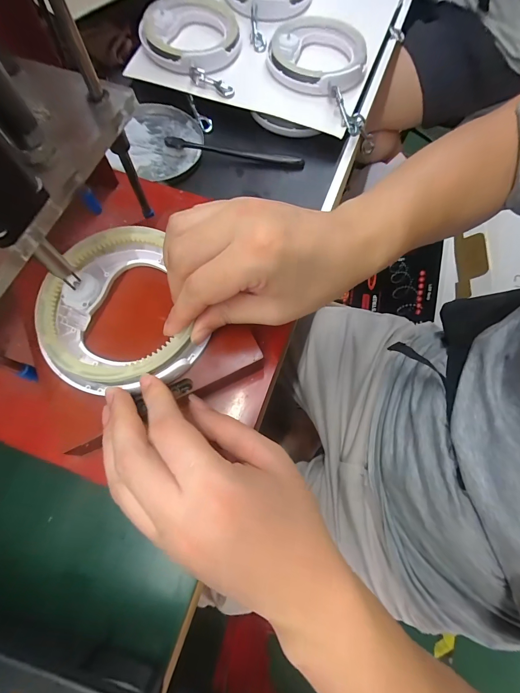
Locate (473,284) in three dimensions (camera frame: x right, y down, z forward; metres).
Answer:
(0.497, -0.143, 0.733)

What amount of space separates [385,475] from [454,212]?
296 mm

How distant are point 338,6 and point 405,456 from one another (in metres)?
0.994

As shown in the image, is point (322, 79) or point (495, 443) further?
point (322, 79)

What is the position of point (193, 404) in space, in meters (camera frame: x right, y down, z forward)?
(-0.046, 0.040, 0.219)

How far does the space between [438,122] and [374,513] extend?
99.1 centimetres

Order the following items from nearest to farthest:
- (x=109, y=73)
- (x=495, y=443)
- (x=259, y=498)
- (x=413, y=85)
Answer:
(x=259, y=498)
(x=495, y=443)
(x=109, y=73)
(x=413, y=85)

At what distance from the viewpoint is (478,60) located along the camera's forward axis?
71.3 centimetres

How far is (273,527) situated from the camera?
0.526ft

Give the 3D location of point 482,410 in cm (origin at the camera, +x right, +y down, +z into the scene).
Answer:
(21.3, 6.1, 30.1)

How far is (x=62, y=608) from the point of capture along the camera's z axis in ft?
0.788

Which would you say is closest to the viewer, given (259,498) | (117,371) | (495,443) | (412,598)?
(259,498)

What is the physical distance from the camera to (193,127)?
419 mm

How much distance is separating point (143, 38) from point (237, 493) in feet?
1.815

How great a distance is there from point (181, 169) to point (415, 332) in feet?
1.342

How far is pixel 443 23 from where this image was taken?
686 millimetres

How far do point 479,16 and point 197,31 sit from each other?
683mm

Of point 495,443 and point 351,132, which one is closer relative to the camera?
point 495,443

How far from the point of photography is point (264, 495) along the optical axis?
0.168 m

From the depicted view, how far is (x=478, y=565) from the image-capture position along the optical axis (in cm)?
30.3

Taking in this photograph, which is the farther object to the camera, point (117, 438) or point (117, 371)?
point (117, 371)

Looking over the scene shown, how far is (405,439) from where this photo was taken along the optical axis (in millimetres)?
367

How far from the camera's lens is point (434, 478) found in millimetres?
321
